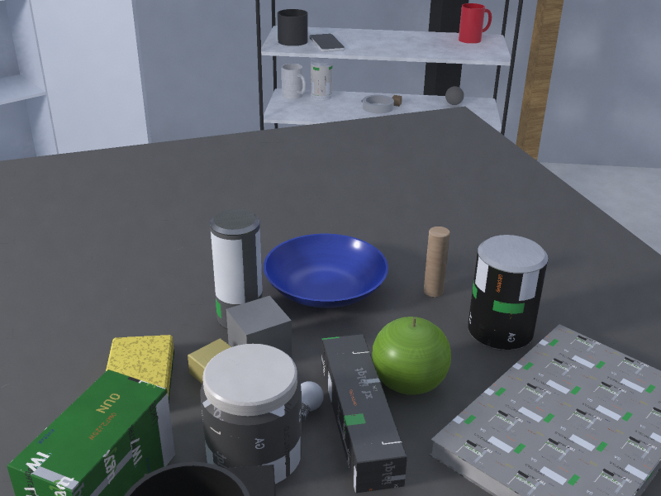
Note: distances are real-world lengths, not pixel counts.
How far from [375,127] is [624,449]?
81.8cm

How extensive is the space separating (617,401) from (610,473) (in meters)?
0.099

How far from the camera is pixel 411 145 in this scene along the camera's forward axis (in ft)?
4.366

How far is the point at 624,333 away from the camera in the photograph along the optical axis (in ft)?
2.918

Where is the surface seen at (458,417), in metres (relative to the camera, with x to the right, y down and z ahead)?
(0.122, 0.162, 0.740)

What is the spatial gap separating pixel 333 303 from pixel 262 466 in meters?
0.324

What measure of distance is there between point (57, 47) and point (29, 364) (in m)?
1.338

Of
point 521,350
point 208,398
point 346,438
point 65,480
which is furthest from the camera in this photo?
point 521,350

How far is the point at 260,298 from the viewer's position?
876mm

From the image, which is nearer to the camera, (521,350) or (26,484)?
(26,484)

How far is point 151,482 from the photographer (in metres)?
0.457

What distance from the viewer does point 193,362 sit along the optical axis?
801 mm

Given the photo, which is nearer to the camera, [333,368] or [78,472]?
[78,472]

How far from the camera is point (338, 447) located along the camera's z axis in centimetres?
73.3

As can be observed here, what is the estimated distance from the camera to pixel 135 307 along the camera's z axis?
3.014 feet

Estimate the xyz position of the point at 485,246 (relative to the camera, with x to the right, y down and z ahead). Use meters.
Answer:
(0.167, -0.001, 0.836)

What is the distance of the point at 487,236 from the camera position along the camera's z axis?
3.516 feet
